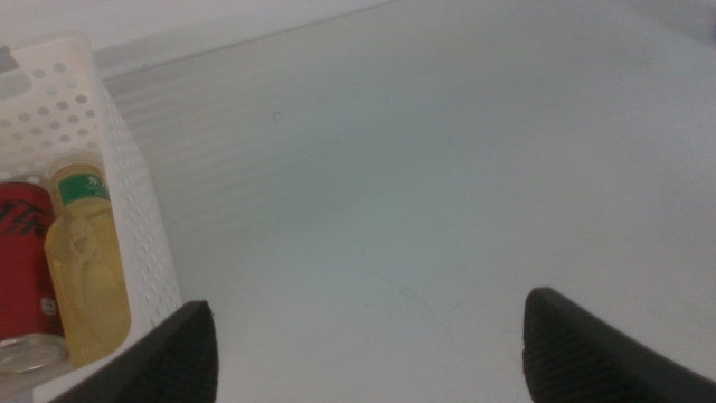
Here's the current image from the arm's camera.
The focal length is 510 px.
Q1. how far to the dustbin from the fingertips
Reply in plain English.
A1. My estimate: 0.256 m.

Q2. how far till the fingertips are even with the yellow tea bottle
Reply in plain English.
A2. 0.199 m in the pointing direction.

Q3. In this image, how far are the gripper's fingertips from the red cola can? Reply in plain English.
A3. About 0.317 m from the red cola can.

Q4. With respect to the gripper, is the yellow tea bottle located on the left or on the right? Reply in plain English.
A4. For the yellow tea bottle, it's left.

